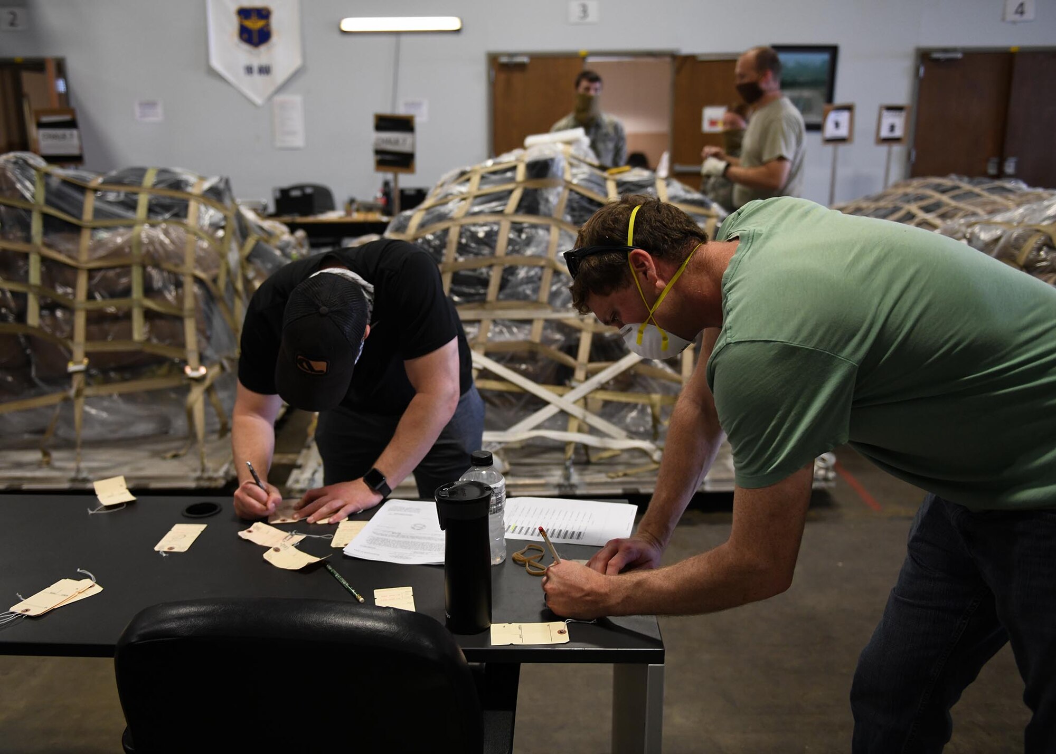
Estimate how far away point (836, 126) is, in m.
6.023
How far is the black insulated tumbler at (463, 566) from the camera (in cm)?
120.4
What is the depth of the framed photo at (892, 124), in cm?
656.2
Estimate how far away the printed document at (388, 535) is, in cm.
155.5
